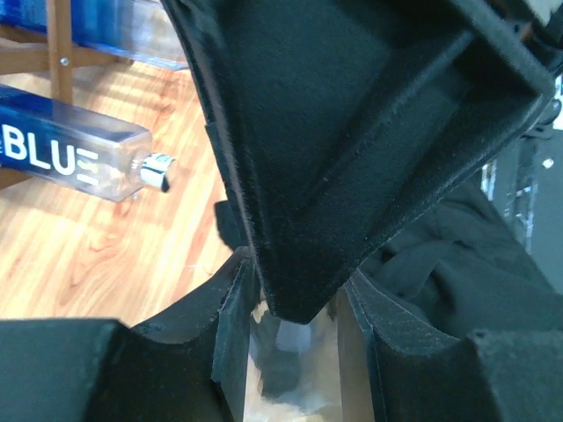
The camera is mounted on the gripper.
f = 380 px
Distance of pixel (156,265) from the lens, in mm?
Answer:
399 mm.
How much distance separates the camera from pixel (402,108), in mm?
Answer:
71 mm.
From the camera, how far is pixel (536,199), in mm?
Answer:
404 mm.
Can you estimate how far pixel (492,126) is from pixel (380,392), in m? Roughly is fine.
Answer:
0.05 m.
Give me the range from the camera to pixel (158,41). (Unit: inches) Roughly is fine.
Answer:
15 in.
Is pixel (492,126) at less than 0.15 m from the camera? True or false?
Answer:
True.
